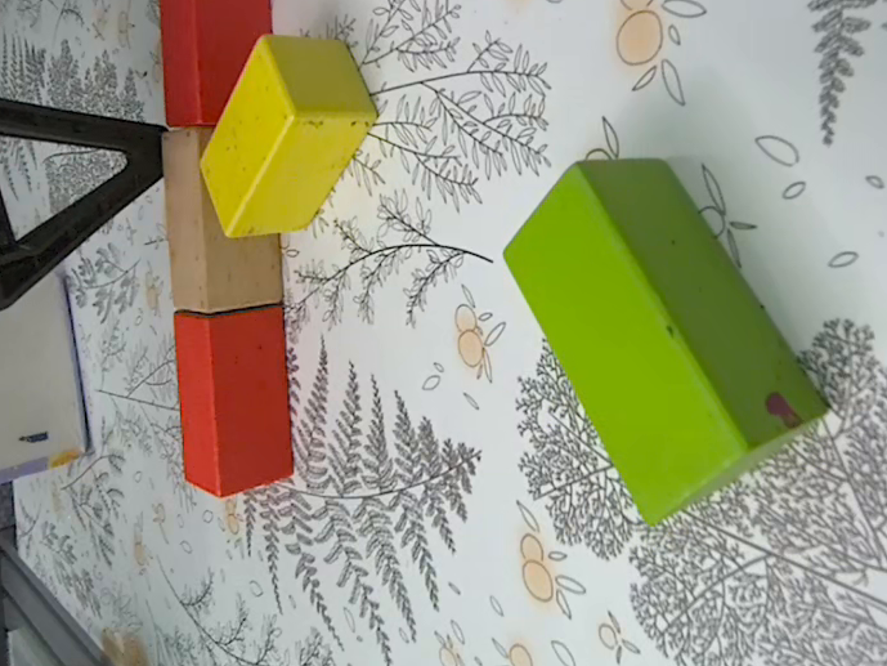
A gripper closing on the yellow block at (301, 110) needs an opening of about four centimetres.
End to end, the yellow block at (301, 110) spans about seven centimetres.
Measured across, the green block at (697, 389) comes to four centimetres.
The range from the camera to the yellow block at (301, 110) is twenty-five centimetres.
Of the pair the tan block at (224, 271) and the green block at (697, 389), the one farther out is the tan block.
